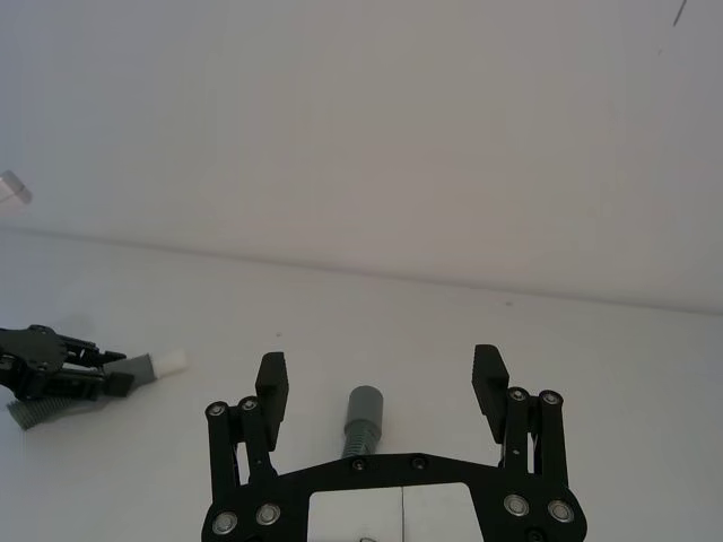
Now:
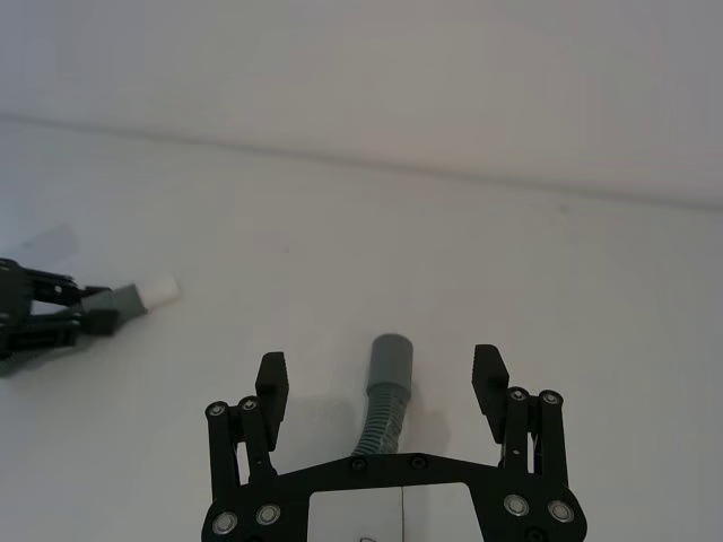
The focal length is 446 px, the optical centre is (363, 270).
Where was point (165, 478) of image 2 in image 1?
[169, 513]
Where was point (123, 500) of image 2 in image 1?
[131, 533]
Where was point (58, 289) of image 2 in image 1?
[84, 352]
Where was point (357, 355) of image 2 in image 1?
[338, 409]
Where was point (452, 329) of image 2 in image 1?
[419, 387]
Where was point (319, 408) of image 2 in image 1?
[305, 453]
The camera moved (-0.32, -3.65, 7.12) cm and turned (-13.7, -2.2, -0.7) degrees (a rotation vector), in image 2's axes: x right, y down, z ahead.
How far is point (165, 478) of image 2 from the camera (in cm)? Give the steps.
Same point in image 1: (169, 513)
Lens distortion: small
Without the rotation = (169, 513) rotated by (13.7, 2.2, 0.7) degrees = (203, 384)
Shift in y = 384 - 478 = -94 px
Pixels from centre = 384 - 270 = 114 px
Depth = (focal length · move down - pixels from centre · move ahead) / shift = (446 · (-3.65) - 114 · 7.12) / (-94) = (-1627.9 - 811.68) / (-94) = -2439.58 / (-94) = 26.0 cm
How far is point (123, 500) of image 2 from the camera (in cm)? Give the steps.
Same point in image 1: (131, 533)
Lens distortion: small
Without the rotation = (131, 533) rotated by (13.7, 2.2, 0.7) degrees = (172, 399)
Shift in y = 399 - 500 = -101 px
Pixels from centre = 399 - 270 = 129 px
Depth = (focal length · move down - pixels from centre · move ahead) / shift = (446 · (-3.65) - 129 · 7.12) / (-101) = (-1627.9 - 918.48) / (-101) = -2546.38 / (-101) = 25.2 cm
